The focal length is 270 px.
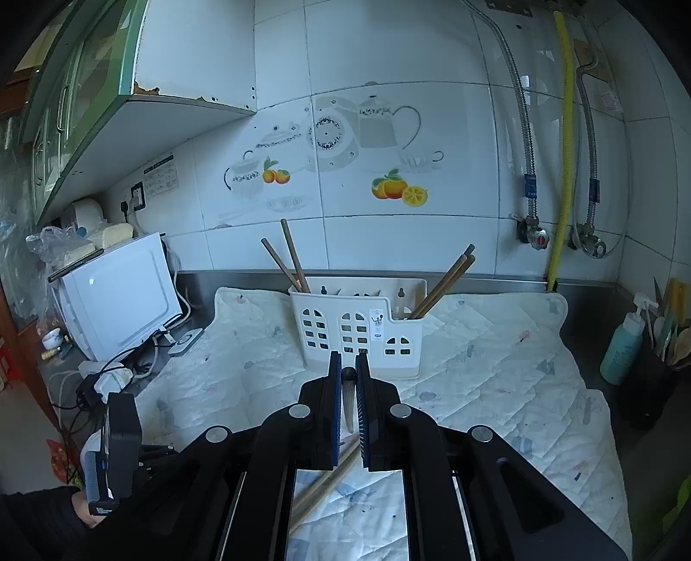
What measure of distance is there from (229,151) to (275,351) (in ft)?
1.450

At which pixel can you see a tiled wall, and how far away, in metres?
(389, 151), 0.412 metres

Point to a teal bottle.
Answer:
(622,348)

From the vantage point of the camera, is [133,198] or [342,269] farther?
[133,198]

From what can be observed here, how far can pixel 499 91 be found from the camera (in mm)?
300

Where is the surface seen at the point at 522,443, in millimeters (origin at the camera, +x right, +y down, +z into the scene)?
(219, 185, 234)

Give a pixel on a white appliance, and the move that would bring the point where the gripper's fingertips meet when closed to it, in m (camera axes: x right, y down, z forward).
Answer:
(117, 294), offset (-0.520, -0.036, 0.314)

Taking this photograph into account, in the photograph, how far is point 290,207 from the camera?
0.510 meters

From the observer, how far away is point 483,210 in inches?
15.98

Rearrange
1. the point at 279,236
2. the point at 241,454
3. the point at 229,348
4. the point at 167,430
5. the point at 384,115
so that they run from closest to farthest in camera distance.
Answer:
the point at 241,454 < the point at 167,430 < the point at 384,115 < the point at 229,348 < the point at 279,236

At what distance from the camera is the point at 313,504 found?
0.703 ft

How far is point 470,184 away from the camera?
0.395 m

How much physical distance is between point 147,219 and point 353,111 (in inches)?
27.23

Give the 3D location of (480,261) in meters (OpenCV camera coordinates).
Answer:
(0.251, -0.060, 0.445)

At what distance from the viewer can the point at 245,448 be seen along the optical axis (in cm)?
6.4

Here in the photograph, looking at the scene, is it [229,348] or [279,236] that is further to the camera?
[279,236]

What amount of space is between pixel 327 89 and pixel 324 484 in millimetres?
606

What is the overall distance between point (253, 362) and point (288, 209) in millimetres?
306

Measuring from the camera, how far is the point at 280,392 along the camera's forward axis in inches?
15.01

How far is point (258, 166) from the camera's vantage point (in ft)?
1.600
